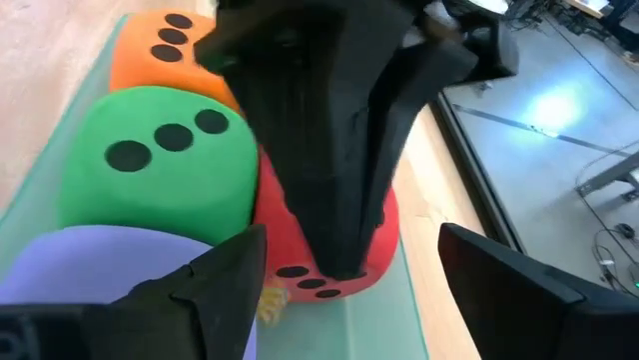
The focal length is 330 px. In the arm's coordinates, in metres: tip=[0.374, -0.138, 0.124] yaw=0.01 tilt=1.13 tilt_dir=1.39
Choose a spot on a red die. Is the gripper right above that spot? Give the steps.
Red die: pixel (292, 268)
Going straight down, the gripper lands at: (352, 238)
Error right in the image ~ -0.004 m
Error up in the image ~ 0.015 m (measured in the arm's xy plane; from this camera angle, the point appears below the landing spot)
Image right, in the arm's axes = (cos(yaw), sin(yaw)) = (cos(0.01), sin(0.01)) = (1.000, 0.010)
Image up, in the arm's axes = (-sin(yaw), cos(yaw)) = (-0.010, 1.000)
Move = error right * image right + error up * image up = -0.004 * (1.000, 0.010) + 0.015 * (-0.010, 1.000) = (-0.004, 0.015) m
Target = tip + move = (0.374, -0.138) + (-0.004, 0.015) = (0.370, -0.123) m
Distance to move = sqrt((-0.004)**2 + 0.015**2) = 0.016 m
Lined up (within 0.02 m)? 0.016 < 0.02, so yes
